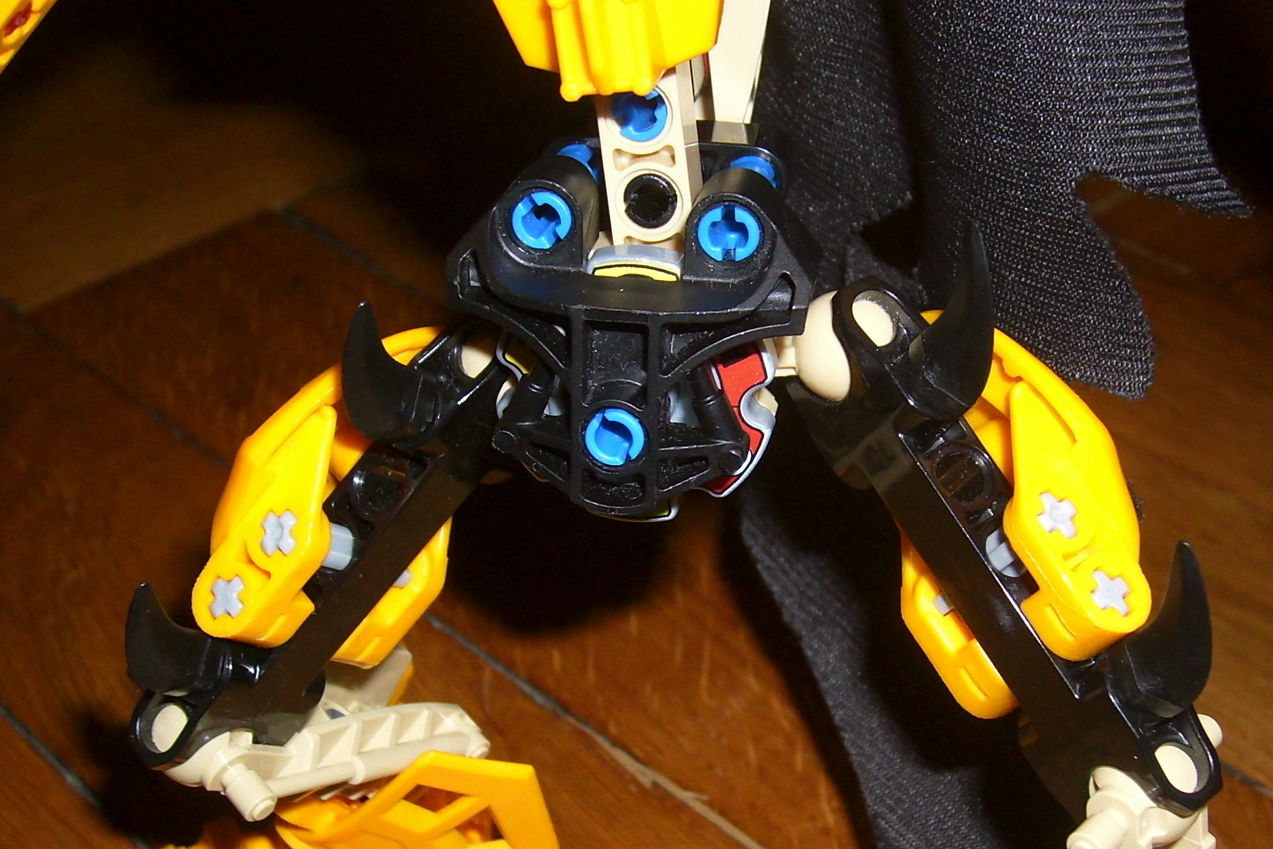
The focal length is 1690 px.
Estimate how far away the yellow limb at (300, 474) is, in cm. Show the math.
Edges: (387, 340), (387, 654)
Actual span ≈ 3.2 cm
Span in pixels = 654 - 340 = 314 px
Depth = focal length · actual span / span in pixels = 1690 · 3.2 / 314 = 17.2 cm
